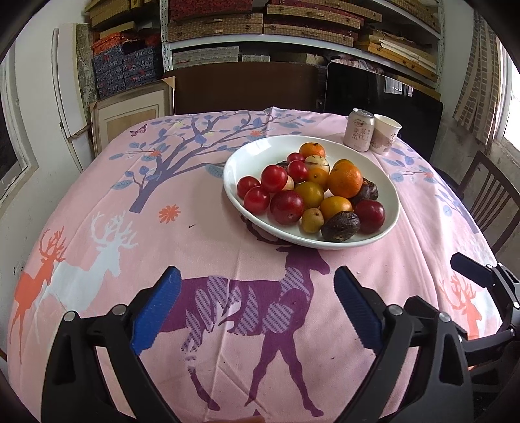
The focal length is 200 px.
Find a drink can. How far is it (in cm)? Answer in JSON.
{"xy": [361, 121], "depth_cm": 35.2}
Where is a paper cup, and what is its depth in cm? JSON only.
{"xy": [387, 128], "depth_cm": 34.6}
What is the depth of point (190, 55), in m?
0.842
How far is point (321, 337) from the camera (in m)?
0.150
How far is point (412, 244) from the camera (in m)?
0.218
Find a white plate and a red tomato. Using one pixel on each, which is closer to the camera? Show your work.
White plate: pixel (248, 160), depth ≈ 31.0 cm
Red tomato: pixel (273, 178), depth ≈ 21.2 cm
Comparison: 21.2 < 31.0
Closer to the camera: red tomato
